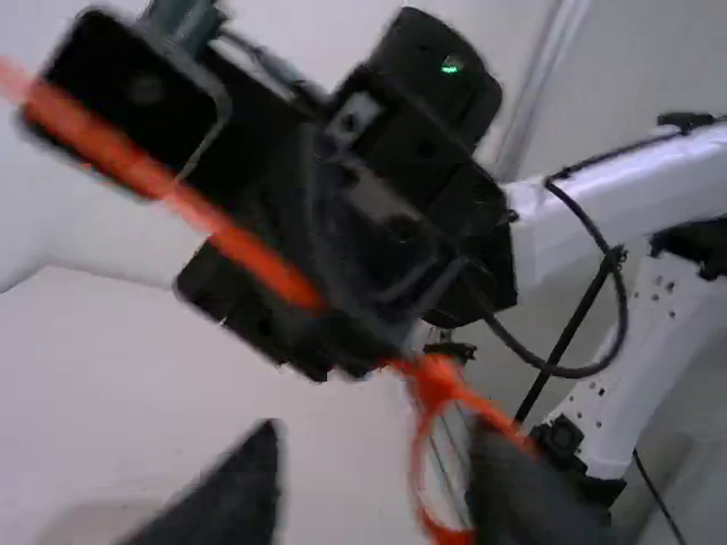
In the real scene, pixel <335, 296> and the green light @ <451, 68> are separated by 176 millimetres, point to point.
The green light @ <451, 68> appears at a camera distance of 210 millimetres.
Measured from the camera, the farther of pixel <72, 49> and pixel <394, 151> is pixel <394, 151>.
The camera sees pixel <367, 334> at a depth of 74 millimetres.
